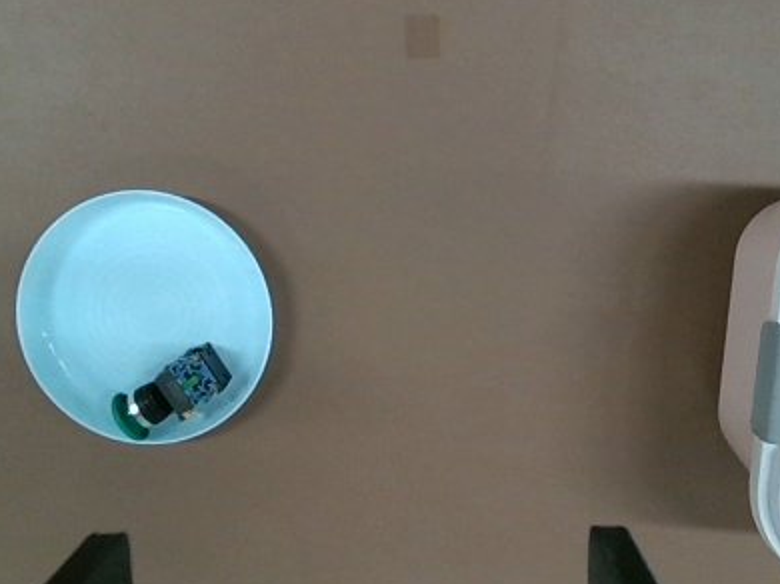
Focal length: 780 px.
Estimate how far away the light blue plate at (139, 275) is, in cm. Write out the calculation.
Physical span ≈ 18.4 cm
Opposite edges: (17, 317), (271, 317)
Apparent span = 271 − 17 = 254 px
Distance from the camera = focal length × physical span ÷ apparent span = 780 × 18.4 ÷ 254 = 56.5 cm
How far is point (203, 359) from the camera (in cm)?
54.5
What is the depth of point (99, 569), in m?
0.134
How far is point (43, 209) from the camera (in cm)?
56.3
